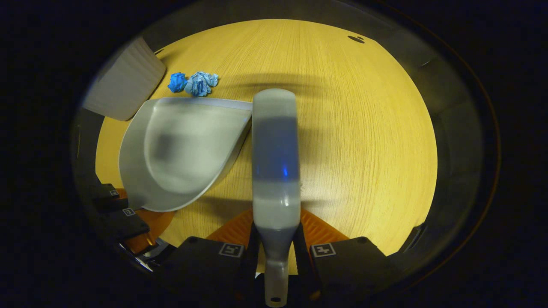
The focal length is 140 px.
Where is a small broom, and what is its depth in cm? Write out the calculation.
Position in the image: (275, 158)
Edge pixels: (253, 199), (300, 197)
Apparent span = sqrt((300 - 253)^2 + (199 - 197)^2) = 47 px
True span ≈ 3.4 cm
Distance from the camera = focal length * true span / apparent span = 140 * 3.4 / 47 = 10.1 cm
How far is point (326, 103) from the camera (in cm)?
14.3
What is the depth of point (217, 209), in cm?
14.1
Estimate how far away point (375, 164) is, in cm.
13.4
